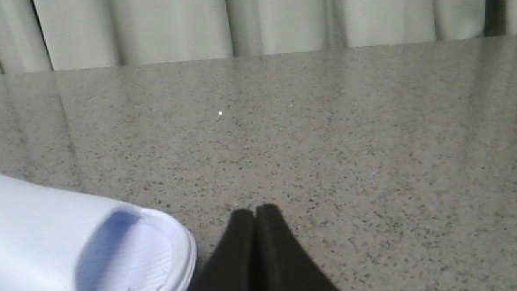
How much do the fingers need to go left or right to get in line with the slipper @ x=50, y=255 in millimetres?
left: 93
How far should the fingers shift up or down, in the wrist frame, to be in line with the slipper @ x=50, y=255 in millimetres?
down: 55
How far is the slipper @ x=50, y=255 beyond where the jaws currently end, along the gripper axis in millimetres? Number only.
67
